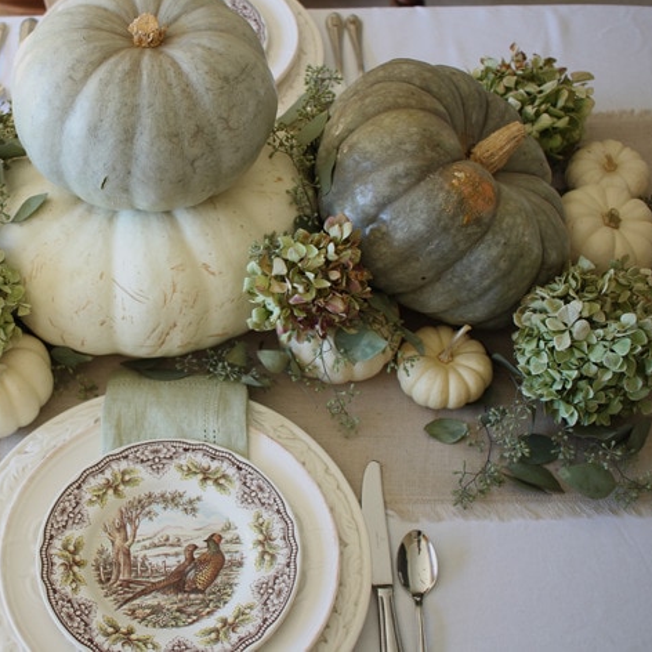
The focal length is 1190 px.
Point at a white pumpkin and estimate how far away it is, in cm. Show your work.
Location: (141, 263)
Edge pixels: (22, 279), (290, 224)
Apparent span = sqrt((290 - 22)^2 + (279 - 224)^2) = 274 px
Physical span ≈ 30.4 cm
Depth = focal length * physical span / apparent span = 1190 * 30.4 / 274 = 132.0 cm
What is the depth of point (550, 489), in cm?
127.6
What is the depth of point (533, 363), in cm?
127.3
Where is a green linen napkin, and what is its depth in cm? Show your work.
Location: (174, 412)
Edge pixels: (102, 408), (246, 415)
Apparent span = sqrt((246 - 102)^2 + (415 - 408)^2) = 144 px
Physical span ≈ 16.0 cm
Depth = focal length * physical span / apparent span = 1190 * 16.0 / 144 = 132.2 cm
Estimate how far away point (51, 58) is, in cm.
124.2
